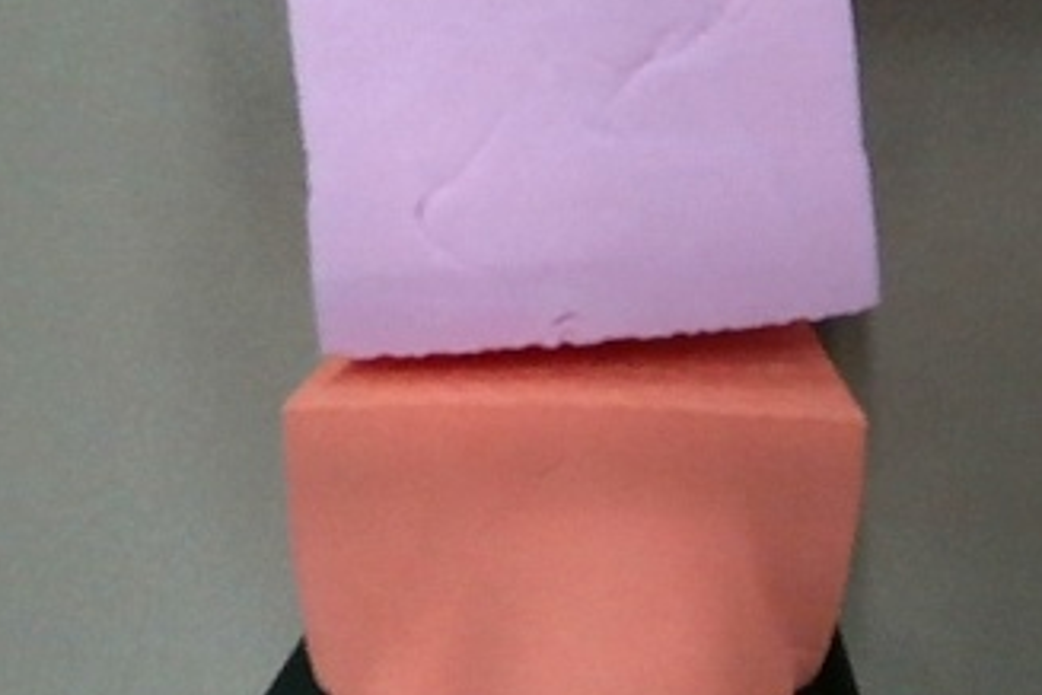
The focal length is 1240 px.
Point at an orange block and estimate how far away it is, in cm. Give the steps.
Location: (571, 645)
Opposite edges: (311, 653), (821, 664)
Size in the image = √((821 − 311)² + (664 − 653)²) = 510 px
Real size ≈ 5.5 cm
Distance from the camera = focal length × real size / size in the image = 1240 × 5.5 / 510 = 13.4 cm
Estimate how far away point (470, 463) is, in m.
0.13
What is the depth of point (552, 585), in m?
0.13
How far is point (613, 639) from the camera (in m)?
0.13
